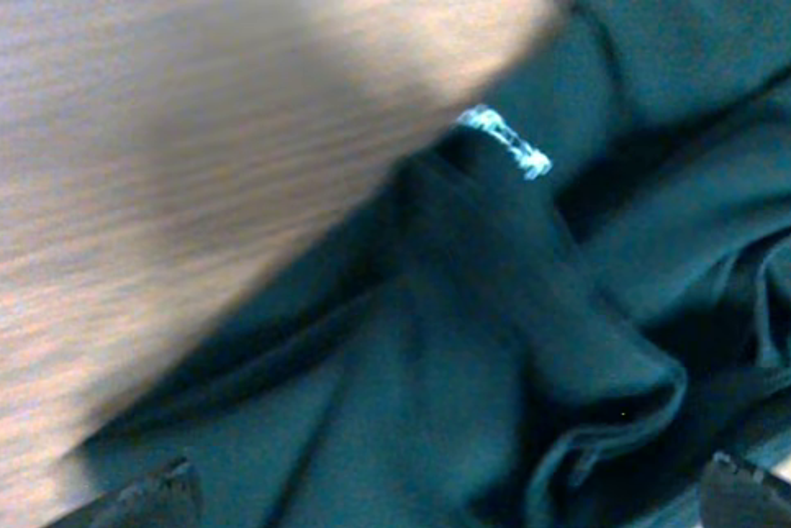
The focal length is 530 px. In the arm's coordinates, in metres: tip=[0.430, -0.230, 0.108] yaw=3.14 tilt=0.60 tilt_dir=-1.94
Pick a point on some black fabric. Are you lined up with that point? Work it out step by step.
Black fabric: at (451, 415)
Where the gripper would land, going straight down: (384, 415)
Error right in the picture ≈ 0.024 m
Error up in the picture ≈ 0.000 m
Picture right, in the arm's axes = (cos(yaw), sin(yaw)) = (cos(3.14), sin(3.14)) = (-1.000, 0.002)
Picture up, in the arm's axes = (-sin(yaw), cos(yaw)) = (-0.002, -1.000)
Move = error right * picture right + error up * picture up = 0.024 * (-1.000, 0.002) + 0.000 * (-0.002, -1.000) = (-0.024, 0.000) m
New position = tip + move = (0.430, -0.230) + (-0.024, 0.000) = (0.406, -0.230) m
Distance to move = sqrt((-0.024)^2 + 0.000^2) = 0.024 m
Lined up (within 0.02 m)? 0.024 >= 0.02, so no
